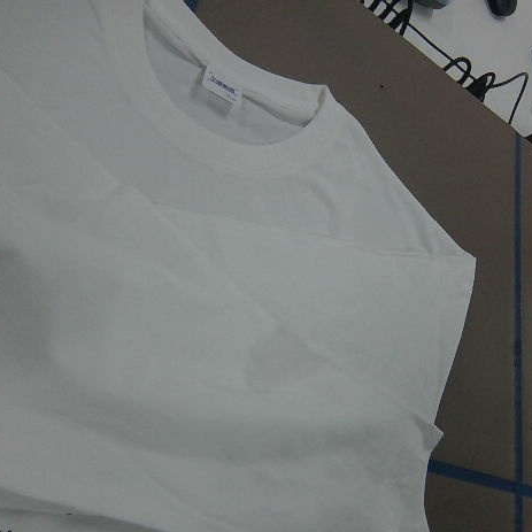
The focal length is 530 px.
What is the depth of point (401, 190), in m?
0.476
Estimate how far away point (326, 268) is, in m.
0.399
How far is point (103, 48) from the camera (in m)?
0.333
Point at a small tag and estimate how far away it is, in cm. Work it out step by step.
Pixel: (215, 83)
Edges: (204, 75), (240, 98)
Size in the image = sqrt((240 - 204)^2 + (98 - 75)^2) = 43 px
True size: about 2.9 cm
Depth = focal length * true size / size in the image = 530 * 2.9 / 43 = 35.7 cm
